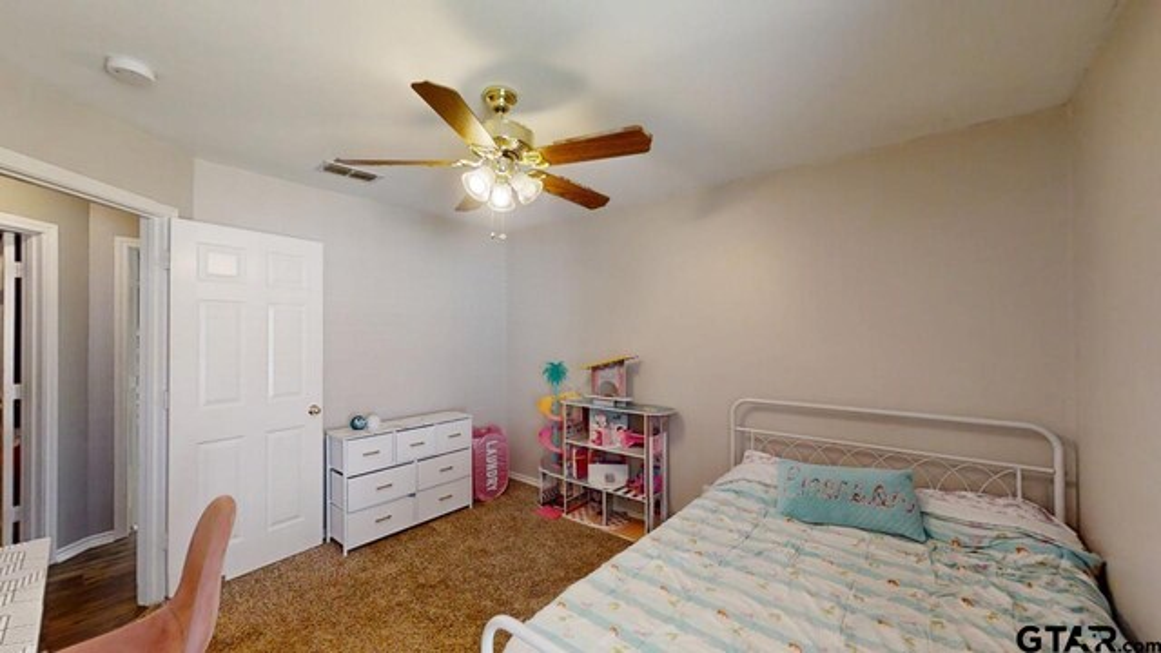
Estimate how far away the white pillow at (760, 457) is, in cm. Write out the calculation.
Edges: (743, 456), (778, 457)
Actual span ≈ 21.1 cm
Span in pixels = √((778 − 743)² + (457 − 456)²) = 35 px
Focal length ≈ 440 px
Distance from the camera = focal length × actual span / span in pixels = 440 × 21.1 / 35 = 265.3 cm
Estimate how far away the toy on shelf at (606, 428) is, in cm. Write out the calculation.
Edges: (588, 429), (629, 429)
Actual span ≈ 30.1 cm
Span in pixels = 629 − 588 = 41 px
Distance from the camera = focal length × actual span / span in pixels = 440 × 30.1 / 41 = 323.0 cm
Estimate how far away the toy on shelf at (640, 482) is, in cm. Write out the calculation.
Edges: (627, 482), (664, 482)
Actual span ≈ 26.8 cm
Span in pixels = 664 − 627 = 37 px
Distance from the camera = focal length × actual span / span in pixels = 440 × 26.8 / 37 = 318.7 cm
